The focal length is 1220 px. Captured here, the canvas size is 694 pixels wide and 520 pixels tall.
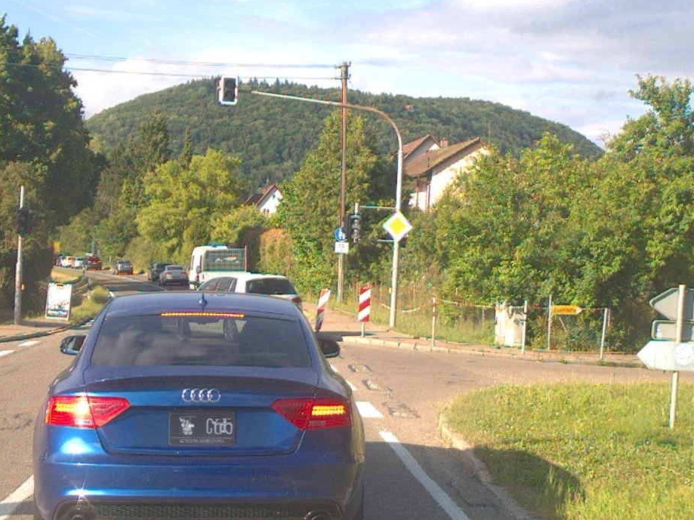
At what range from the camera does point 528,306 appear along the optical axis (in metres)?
27.3

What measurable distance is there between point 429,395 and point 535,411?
3.03 metres

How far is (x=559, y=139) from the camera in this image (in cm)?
3063

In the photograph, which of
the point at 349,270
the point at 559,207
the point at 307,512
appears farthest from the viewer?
the point at 349,270

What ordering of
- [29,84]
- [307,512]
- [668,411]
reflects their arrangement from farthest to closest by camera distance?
1. [29,84]
2. [668,411]
3. [307,512]

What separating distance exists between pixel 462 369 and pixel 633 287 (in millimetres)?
9087

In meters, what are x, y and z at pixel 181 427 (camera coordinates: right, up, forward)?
(-0.82, -0.79, 5.98)

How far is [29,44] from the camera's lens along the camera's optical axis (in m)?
74.5

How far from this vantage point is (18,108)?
233 ft

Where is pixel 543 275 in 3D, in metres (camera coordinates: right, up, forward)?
(4.74, -0.34, 29.69)

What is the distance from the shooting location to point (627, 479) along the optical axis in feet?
30.0

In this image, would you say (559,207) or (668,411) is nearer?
(668,411)

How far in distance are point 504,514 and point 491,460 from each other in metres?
1.88

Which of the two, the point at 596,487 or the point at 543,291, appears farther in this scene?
the point at 543,291

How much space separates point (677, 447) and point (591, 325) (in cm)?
1786

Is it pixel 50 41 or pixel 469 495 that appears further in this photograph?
pixel 50 41

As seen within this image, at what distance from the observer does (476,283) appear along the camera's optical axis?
31.4 meters

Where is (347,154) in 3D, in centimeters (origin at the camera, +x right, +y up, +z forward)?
(1, 453, 5489)

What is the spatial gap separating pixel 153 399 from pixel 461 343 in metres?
23.3

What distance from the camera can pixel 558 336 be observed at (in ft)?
95.9

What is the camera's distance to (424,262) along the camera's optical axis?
51.3 m

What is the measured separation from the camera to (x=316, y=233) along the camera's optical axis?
2166 inches

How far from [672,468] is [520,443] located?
4.44 feet
